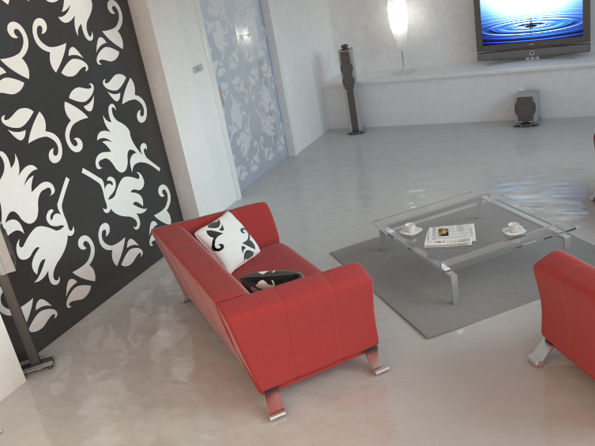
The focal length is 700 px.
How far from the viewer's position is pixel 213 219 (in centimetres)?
535

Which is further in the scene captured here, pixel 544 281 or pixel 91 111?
pixel 91 111

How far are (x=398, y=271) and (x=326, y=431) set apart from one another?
191 centimetres

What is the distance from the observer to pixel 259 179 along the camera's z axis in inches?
329

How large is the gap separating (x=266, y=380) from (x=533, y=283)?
2.13 m

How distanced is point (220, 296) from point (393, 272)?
1.93m

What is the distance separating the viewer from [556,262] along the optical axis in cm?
381

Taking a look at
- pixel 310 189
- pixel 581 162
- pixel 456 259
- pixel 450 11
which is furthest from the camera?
pixel 450 11

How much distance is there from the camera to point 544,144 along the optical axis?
7.76m

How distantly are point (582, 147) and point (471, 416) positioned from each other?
183 inches

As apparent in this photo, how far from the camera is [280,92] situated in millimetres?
8764

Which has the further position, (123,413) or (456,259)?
(456,259)

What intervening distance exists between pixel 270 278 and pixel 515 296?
1809mm

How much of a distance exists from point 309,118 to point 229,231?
4506mm

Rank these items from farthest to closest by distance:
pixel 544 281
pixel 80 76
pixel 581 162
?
pixel 581 162
pixel 80 76
pixel 544 281

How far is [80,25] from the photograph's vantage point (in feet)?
18.6

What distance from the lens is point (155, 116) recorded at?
6.52 meters

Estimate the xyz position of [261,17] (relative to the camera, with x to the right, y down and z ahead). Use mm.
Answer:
(-422, -2444, 8432)

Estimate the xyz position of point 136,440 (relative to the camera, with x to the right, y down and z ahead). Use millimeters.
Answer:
(-946, 1276, 4093)

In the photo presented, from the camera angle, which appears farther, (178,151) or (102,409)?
(178,151)

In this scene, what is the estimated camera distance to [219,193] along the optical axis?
295 inches

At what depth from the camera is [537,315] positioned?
15.0 ft

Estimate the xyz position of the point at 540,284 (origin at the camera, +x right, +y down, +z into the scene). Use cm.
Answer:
(138, 35, 395)
